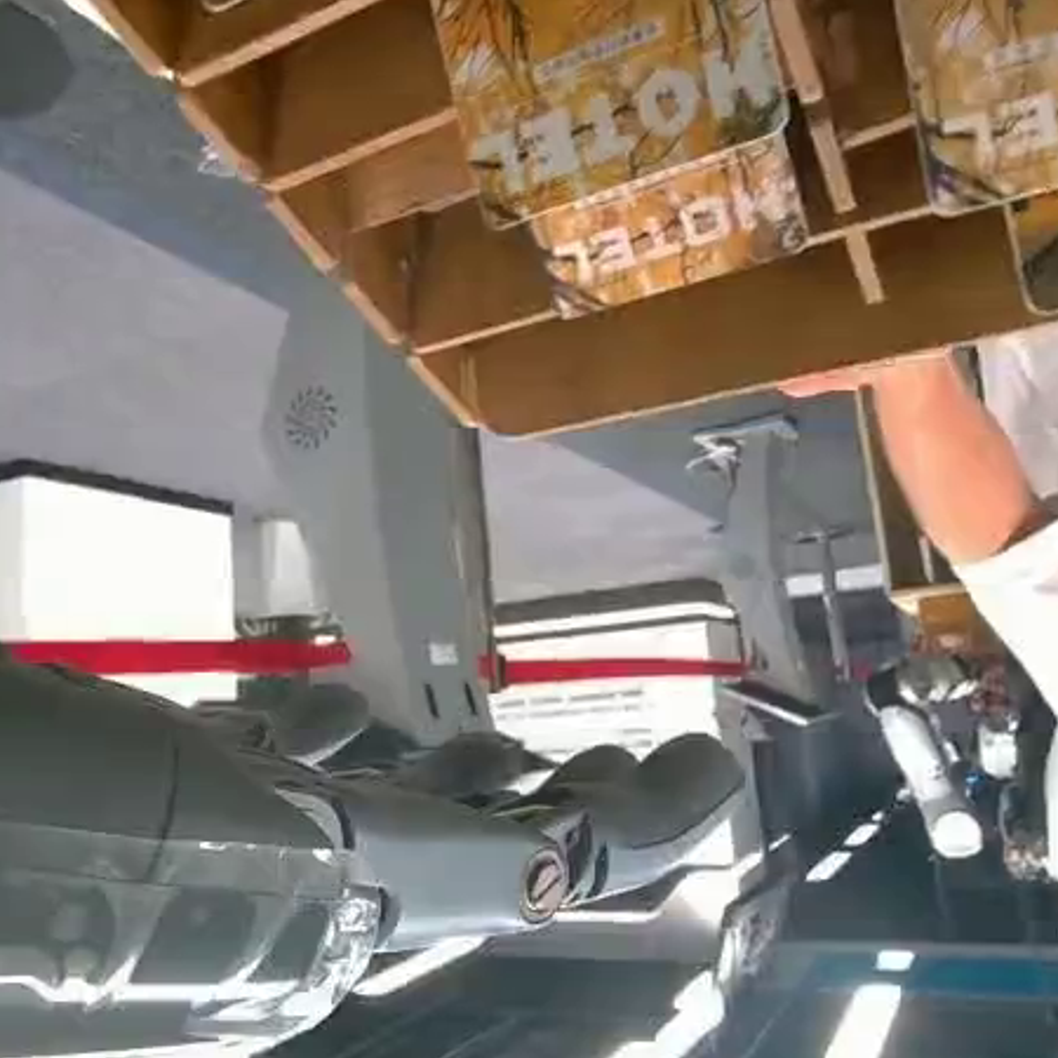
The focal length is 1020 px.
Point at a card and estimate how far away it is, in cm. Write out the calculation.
Location: (614, 74)
Edges: (455, 94), (768, 19)
Size in pixels = sqrt((768 - 455)^2 + (94 - 19)^2) = 322 px
Actual size ≈ 5.2 cm
Distance from the camera = focal length * actual size / size in pixels = 1020 * 5.2 / 322 = 16.5 cm
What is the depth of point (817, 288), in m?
0.22
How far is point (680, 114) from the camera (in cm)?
16.0
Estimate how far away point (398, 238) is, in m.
0.23
